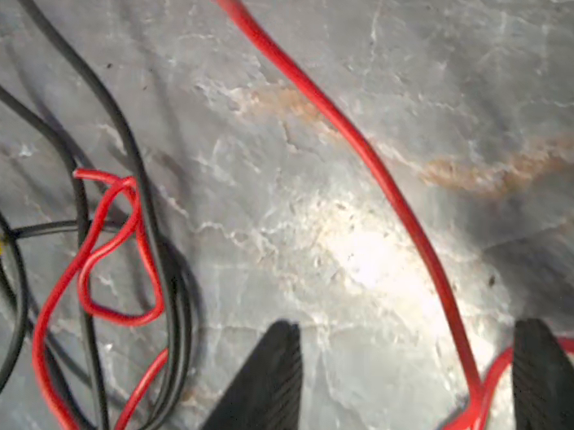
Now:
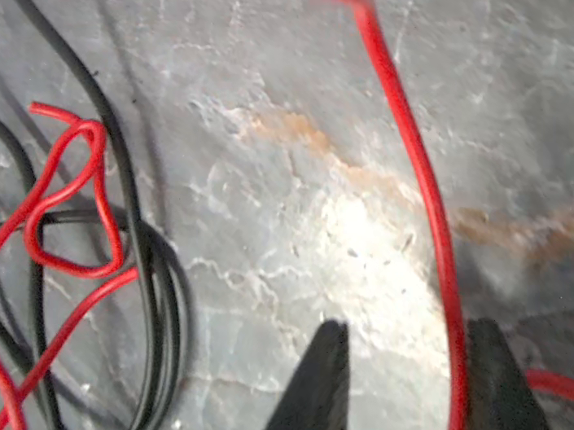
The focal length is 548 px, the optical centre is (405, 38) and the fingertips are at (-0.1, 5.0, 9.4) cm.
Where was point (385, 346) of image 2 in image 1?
[371, 284]
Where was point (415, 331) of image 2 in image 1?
[397, 268]
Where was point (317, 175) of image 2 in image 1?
[308, 141]
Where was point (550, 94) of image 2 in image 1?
[501, 58]
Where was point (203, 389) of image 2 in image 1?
[214, 337]
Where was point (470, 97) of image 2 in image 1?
[435, 65]
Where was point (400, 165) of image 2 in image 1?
[379, 127]
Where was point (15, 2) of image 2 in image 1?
[27, 11]
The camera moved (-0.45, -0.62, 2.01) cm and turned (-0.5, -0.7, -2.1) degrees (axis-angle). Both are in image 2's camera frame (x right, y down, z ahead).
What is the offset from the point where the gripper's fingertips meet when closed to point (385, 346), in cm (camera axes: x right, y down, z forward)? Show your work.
In image 1: (371, 284)
Lens distortion: small
With the camera's turn undone = (371, 284) rotated by (0.5, 0.7, 2.1) degrees = (369, 277)
Disparity in y = 277 - 346 = -69 px
Pixels from centre = 277 - 38 = 239 px
Depth = (focal length * move down - pixels from centre * move ahead) / disparity = (548 * (-0.62) - 239 * 2.01) / (-69) = (-339.76 - 480.39) / (-69) = -820.15 / (-69) = 11.9 cm
Right of the camera ~ -0.4 cm
Down from the camera ~ 6.3 cm
Offset = (right, down, depth) - fingertips = (-0.4, 6.3, 11.9) - (-0.1, 5.0, 9.4) = (-0.3, 1.3, 2.5) cm
Would closing now pinch that exact spot? no
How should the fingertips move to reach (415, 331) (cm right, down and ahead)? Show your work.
In image 1: (397, 268)
Lens distortion: small
With the camera's turn undone = (397, 268) rotated by (0.5, 0.7, 2.1) degrees = (395, 262)
Disparity in y = 262 - 331 = -69 px
Pixels from centre = 262 - 38 = 224 px
Depth = (focal length * move down - pixels from centre * move ahead) / disparity = (548 * (-0.62) - 224 * 2.01) / (-69) = (-339.76 - 450.24) / (-69) = -790 / (-69) = 11.4 cm
Right of the camera ~ 0.2 cm
Down from the camera ~ 5.7 cm
Offset = (right, down, depth) - fingertips = (0.2, 5.7, 11.4) - (-0.1, 5.0, 9.4) = (0.3, 0.7, 2.0) cm
Would closing now pinch that exact spot? maybe
